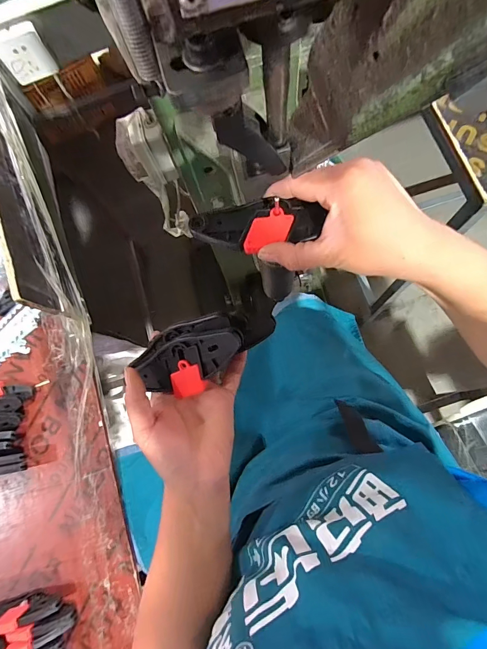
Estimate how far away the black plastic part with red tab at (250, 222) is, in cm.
28.5
